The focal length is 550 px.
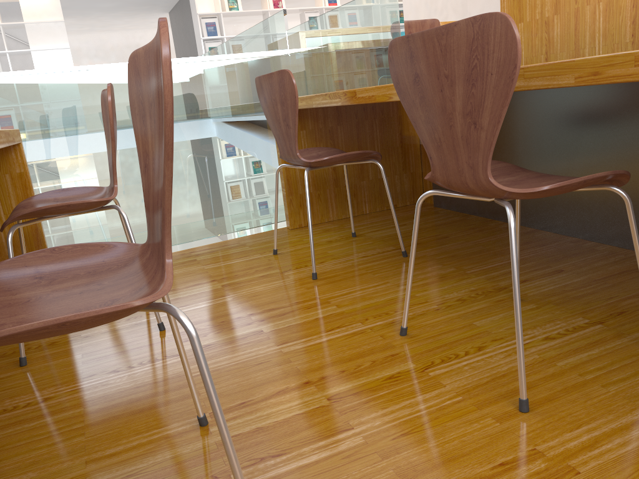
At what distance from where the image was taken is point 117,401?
1.21m

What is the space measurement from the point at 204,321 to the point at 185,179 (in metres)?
0.99

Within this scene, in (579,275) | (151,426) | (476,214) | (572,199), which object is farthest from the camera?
(476,214)

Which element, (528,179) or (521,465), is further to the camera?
(528,179)

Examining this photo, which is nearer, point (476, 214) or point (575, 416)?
point (575, 416)

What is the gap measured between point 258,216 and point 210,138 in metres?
0.42

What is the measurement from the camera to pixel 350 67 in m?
2.72

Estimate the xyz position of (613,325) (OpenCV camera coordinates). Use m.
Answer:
(0.69, 0.20, 1.30)

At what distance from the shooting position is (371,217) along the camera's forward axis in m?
2.71

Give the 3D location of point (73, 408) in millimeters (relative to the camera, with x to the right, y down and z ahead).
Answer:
(-536, 368, 1205)

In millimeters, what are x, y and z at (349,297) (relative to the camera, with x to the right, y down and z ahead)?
(92, 175, 1674)

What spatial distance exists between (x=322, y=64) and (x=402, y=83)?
1566 mm

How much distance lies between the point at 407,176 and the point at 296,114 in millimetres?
1183

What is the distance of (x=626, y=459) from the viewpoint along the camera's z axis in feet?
2.79

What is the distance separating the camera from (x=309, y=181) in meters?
2.64

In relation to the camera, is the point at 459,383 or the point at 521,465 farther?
the point at 459,383

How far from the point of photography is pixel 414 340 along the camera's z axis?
134cm

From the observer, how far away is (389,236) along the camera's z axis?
2313 millimetres

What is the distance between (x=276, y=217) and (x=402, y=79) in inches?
43.6

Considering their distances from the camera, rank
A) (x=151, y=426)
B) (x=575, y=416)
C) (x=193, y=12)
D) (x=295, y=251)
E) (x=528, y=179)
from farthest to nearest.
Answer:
1. (x=193, y=12)
2. (x=295, y=251)
3. (x=528, y=179)
4. (x=151, y=426)
5. (x=575, y=416)

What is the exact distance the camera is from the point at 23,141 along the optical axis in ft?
6.92

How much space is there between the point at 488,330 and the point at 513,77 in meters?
0.67

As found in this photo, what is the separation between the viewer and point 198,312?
169 centimetres
